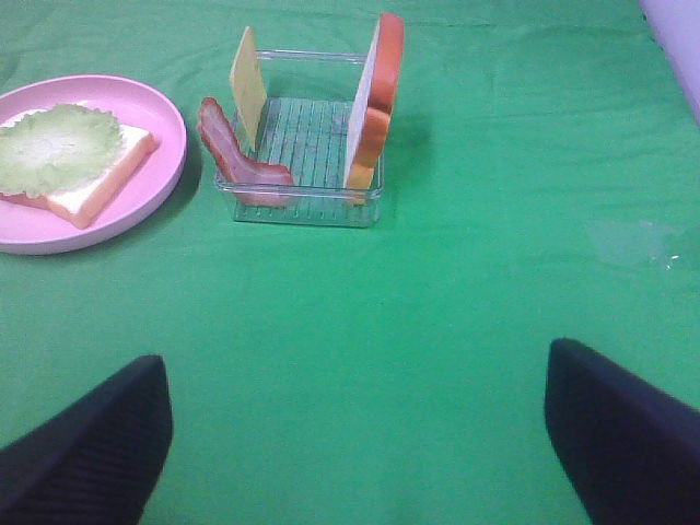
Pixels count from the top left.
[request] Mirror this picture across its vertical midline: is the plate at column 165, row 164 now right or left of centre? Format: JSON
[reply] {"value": "right"}
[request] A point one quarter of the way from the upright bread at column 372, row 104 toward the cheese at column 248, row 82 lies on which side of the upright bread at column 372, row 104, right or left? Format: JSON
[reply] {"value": "left"}
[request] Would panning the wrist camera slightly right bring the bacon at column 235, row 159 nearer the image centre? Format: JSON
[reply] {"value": "no"}
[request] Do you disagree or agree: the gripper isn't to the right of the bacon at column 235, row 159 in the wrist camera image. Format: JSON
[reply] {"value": "disagree"}
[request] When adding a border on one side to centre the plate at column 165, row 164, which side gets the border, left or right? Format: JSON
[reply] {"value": "left"}
